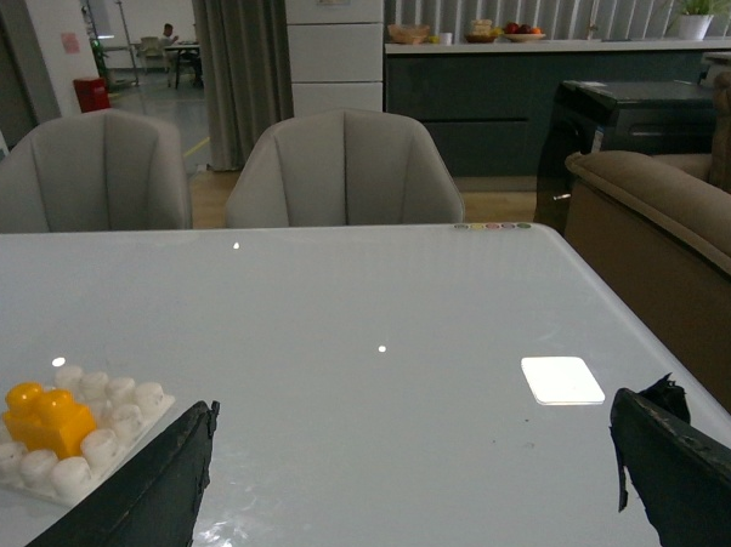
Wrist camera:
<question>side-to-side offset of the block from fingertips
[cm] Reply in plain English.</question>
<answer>Estimate: 25.0 centimetres to the left.</answer>
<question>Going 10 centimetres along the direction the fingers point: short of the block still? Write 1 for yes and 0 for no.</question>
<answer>1</answer>
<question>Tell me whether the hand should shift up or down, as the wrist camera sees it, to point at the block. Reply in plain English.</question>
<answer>Down.</answer>
